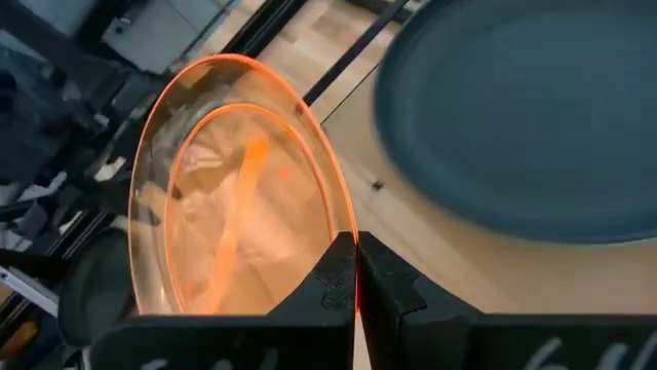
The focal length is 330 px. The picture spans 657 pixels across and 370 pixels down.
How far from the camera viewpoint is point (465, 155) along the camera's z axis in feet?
0.675

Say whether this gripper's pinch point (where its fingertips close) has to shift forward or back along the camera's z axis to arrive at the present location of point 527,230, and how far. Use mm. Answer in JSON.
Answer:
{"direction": "forward", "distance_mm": 60}

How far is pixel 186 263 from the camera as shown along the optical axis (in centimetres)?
17.7

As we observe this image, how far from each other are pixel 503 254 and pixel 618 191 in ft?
0.557

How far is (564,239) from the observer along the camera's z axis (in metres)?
0.159

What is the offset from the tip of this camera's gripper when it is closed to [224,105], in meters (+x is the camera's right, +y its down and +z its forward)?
(-0.060, -0.058, 0.053)

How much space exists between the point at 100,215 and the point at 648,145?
0.788m

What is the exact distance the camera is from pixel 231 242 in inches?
6.36

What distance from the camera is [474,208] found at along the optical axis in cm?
18.7

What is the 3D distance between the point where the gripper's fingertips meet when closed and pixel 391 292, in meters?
0.042

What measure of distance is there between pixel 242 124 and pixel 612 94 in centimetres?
19.9

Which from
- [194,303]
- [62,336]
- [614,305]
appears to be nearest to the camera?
[194,303]

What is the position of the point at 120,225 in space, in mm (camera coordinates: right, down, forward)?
(-388, 72, 625)

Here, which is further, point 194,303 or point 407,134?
point 407,134

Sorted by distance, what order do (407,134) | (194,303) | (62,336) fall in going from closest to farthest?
(194,303), (407,134), (62,336)

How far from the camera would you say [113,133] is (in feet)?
1.032

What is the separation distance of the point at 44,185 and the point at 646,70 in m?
0.451

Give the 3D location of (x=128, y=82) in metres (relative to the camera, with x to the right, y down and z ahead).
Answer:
(-0.176, -0.094, 0.296)

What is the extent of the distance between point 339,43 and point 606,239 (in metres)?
0.473

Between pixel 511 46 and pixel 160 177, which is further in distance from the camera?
pixel 511 46

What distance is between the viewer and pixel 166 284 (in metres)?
0.181

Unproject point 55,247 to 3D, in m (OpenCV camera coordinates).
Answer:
(-0.541, 0.119, 0.661)

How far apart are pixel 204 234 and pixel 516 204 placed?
16.9 cm

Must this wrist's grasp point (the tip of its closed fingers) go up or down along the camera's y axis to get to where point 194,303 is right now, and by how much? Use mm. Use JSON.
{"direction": "down", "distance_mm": 41}

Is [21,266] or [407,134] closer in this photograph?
[407,134]

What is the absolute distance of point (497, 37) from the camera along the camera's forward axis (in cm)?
22.5

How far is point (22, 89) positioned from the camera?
0.283 m
